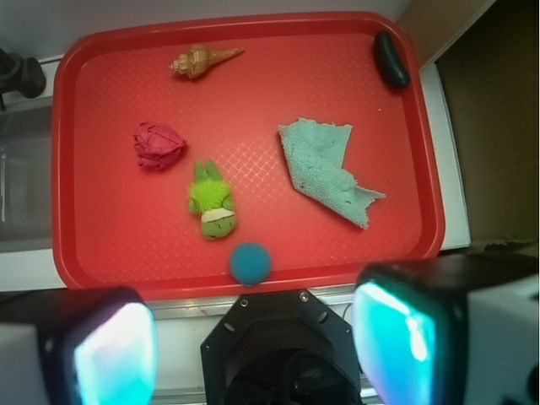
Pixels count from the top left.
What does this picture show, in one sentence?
It shows a gripper's view of a red tray with six assorted small objects spread across it.
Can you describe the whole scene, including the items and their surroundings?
A red tray holds a brown spiral shell, a dark elongated object, a crumpled pinkish-red item, a fuzzy green toy figure, a blue ball and a piece of teal cloth. Parts of a gripper with glowing, bluish fingertips are visible along the bottom edge. A grey bin area is on the left and a brown surface is on the right.
Quick check: the blue ball at (251, 263) wider than 3 centimeters?
Yes
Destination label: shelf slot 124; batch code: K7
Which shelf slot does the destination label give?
The label gives shelf slot 124.
Could you estimate how far the red wad at (159, 145) is from the camera? [centimeters] Leave out the unit.
27.4
